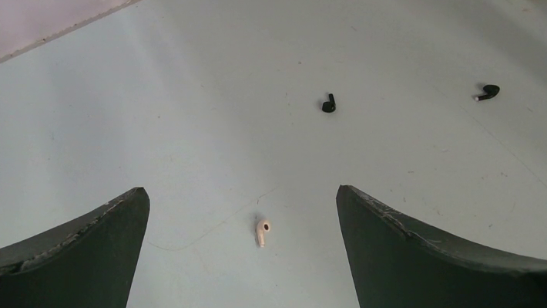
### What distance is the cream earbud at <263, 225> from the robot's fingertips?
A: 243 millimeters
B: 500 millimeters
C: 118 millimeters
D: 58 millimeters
A

